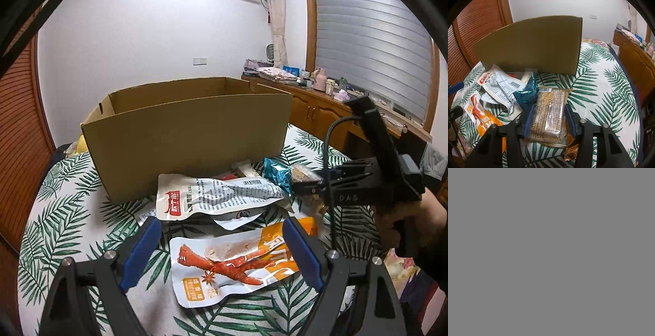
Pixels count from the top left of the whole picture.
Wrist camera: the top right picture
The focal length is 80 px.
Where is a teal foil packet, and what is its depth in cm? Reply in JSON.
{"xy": [527, 93], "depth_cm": 11.9}
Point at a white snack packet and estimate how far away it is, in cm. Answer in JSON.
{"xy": [499, 84], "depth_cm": 13.9}
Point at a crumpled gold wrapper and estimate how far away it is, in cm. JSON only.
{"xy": [571, 148], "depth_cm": 7.8}
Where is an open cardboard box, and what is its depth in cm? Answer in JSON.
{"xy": [532, 45], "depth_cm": 13.2}
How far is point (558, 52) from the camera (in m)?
0.136
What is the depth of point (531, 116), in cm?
9.1
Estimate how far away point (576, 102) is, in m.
0.133
